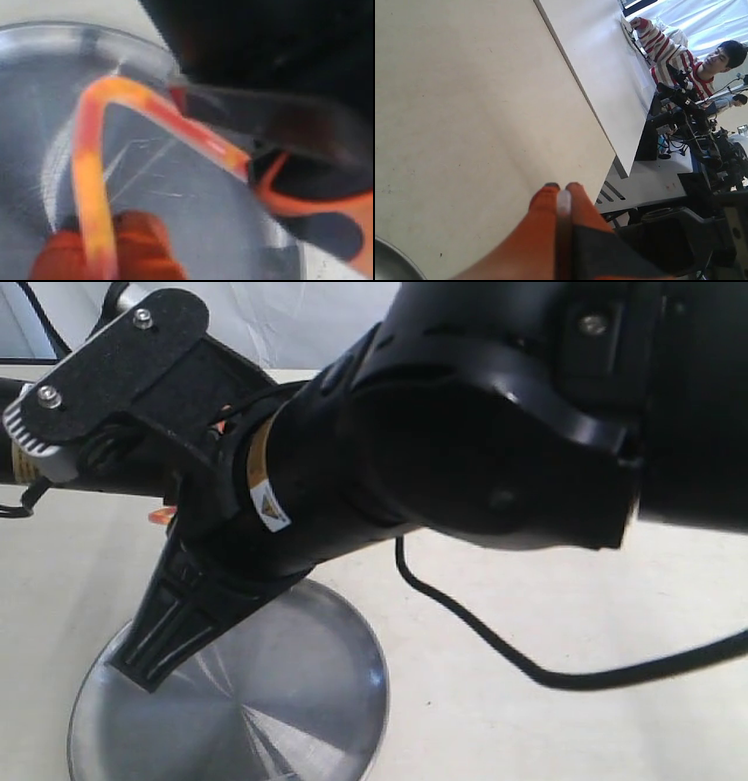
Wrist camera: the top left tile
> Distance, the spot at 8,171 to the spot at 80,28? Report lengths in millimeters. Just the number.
89
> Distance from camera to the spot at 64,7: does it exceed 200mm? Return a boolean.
True
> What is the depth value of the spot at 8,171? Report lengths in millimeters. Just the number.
334
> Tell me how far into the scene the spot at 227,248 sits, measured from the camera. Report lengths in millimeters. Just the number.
353
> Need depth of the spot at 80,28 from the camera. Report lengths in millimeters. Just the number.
347
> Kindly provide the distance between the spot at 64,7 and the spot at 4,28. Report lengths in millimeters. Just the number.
48
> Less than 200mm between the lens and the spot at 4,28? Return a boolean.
False
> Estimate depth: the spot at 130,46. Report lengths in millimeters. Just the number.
357
